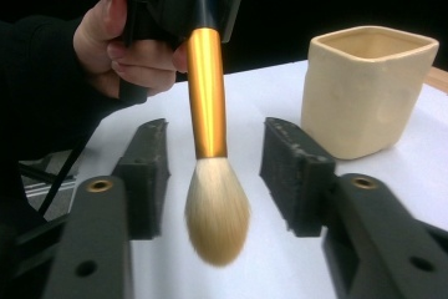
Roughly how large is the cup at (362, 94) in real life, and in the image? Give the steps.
Physical size ≈ 13.6 cm
Opposite edges: (349, 158), (378, 26)
Apparent size = sqrt((378 - 349)^2 + (158 - 26)^2) = 135 px
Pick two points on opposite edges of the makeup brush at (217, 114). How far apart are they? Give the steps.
Physical size ≈ 7.4 cm
Opposite edges: (217, 31), (217, 265)
Apparent size = 265 - 31 = 234 px
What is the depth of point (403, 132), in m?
0.310
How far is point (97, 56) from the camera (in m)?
0.219
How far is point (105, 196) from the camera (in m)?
0.068
